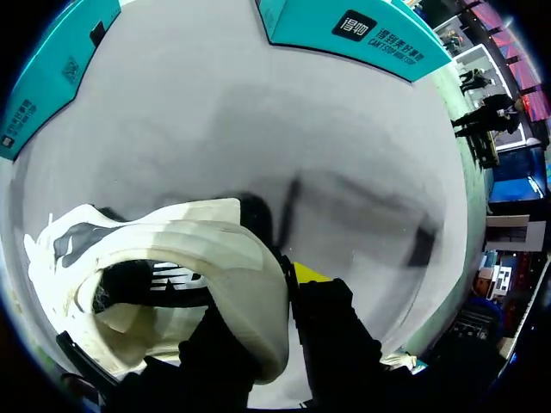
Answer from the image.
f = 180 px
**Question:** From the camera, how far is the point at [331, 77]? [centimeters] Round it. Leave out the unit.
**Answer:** 22

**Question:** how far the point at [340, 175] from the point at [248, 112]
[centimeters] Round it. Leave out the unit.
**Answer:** 13

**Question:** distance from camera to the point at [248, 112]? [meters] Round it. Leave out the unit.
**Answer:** 0.18

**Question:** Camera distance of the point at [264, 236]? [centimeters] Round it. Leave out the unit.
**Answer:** 18

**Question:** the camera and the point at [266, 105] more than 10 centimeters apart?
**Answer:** yes

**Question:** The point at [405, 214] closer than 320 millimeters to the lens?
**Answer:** yes

